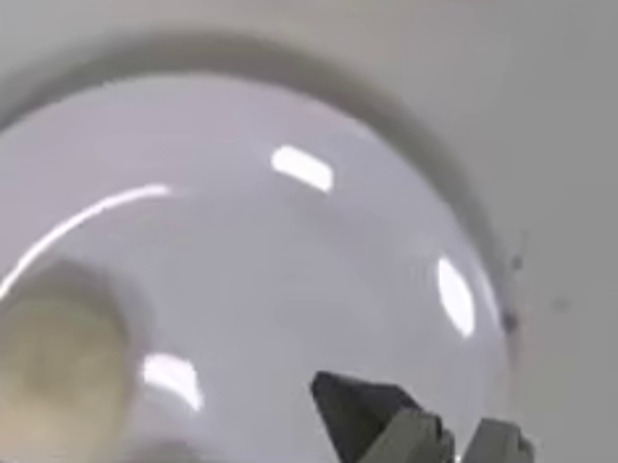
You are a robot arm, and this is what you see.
Estimate how far from the lens pixel x=595, y=211 is.
Answer:
487 millimetres.
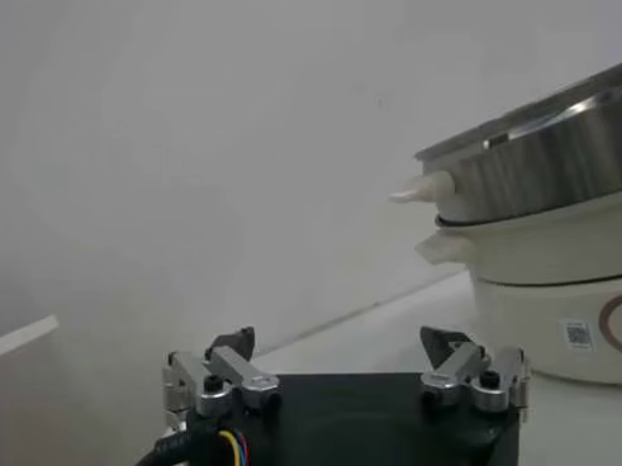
Estimate how far from the lens pixel x=441, y=99 is.
Answer:
696 millimetres.
